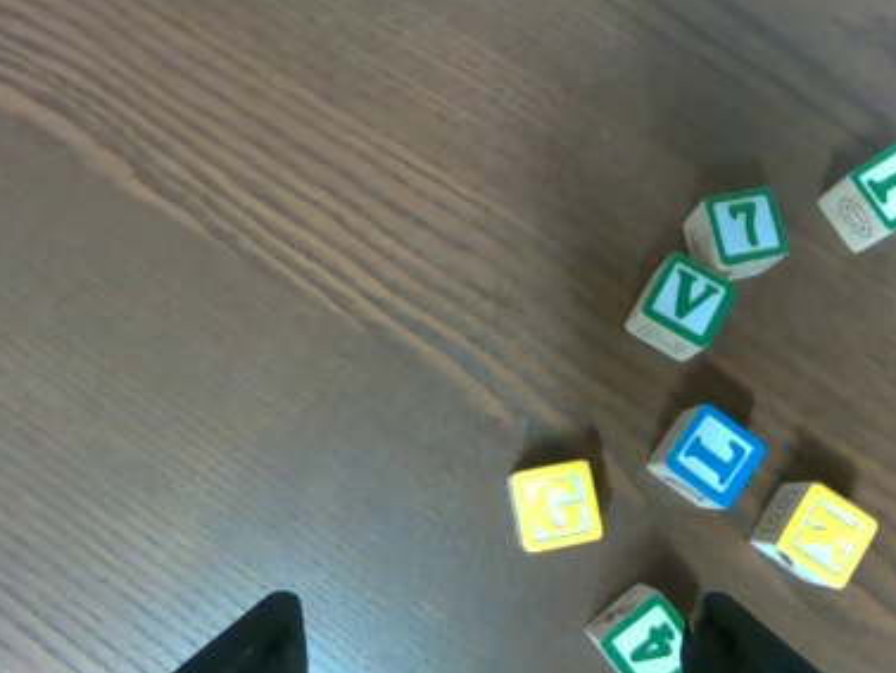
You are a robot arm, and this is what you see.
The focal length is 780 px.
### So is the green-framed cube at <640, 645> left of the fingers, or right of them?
Right, I think.

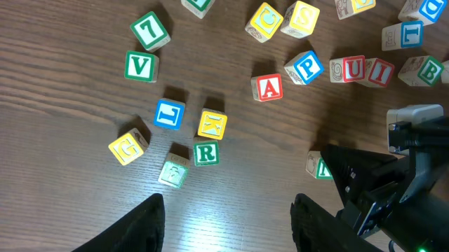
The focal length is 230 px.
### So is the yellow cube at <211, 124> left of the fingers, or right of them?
Left, I think.

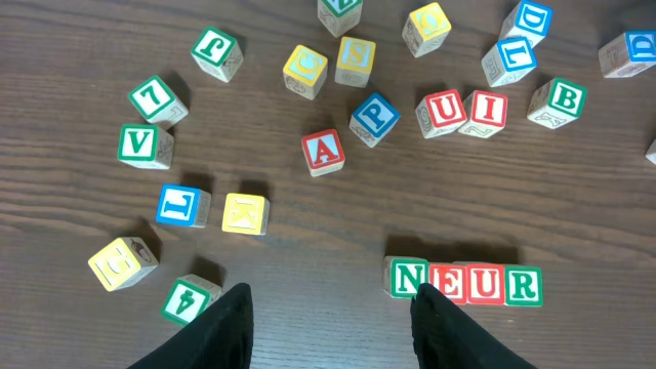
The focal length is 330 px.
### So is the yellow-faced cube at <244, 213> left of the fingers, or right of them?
Left, I think.

